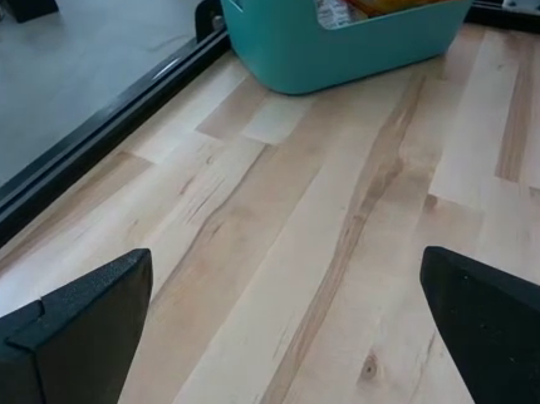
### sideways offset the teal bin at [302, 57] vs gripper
0.037 meters to the right

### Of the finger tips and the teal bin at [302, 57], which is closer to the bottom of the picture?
the finger tips

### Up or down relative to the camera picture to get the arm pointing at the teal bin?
up

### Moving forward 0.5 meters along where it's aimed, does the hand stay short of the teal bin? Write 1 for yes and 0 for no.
0

